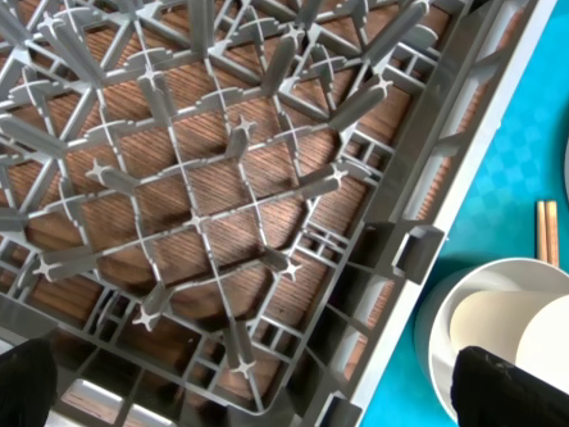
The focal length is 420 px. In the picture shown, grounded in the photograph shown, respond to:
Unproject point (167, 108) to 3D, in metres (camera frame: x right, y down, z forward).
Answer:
(-0.069, -0.062, 0.241)

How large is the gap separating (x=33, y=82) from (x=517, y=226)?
35.2 centimetres

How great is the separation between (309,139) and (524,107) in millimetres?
172

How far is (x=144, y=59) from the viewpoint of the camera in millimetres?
265

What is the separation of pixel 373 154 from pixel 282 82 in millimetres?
84

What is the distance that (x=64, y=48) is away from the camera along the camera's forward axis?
0.20 metres

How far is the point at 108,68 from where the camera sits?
26.7cm

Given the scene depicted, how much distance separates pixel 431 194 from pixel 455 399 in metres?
0.20

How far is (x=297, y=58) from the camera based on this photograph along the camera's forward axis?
0.29 meters

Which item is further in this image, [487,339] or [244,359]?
[487,339]

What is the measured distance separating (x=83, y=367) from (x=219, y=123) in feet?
0.57

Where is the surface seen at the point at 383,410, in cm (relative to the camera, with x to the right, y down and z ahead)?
(7.2, 14.4, 30.7)

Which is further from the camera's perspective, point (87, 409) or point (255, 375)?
point (255, 375)

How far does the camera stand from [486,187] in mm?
323

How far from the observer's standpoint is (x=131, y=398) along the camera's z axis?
0.21 metres

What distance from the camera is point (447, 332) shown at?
279 millimetres

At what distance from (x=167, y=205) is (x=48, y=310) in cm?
10.3

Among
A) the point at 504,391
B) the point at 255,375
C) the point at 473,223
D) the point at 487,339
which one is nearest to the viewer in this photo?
the point at 504,391

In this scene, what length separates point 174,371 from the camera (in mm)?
274

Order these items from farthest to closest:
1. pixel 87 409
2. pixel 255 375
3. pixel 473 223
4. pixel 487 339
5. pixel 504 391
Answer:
pixel 473 223 > pixel 255 375 > pixel 487 339 > pixel 87 409 > pixel 504 391

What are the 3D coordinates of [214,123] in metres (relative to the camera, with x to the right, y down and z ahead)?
(-0.049, -0.063, 0.289)

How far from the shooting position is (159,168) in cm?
28.2
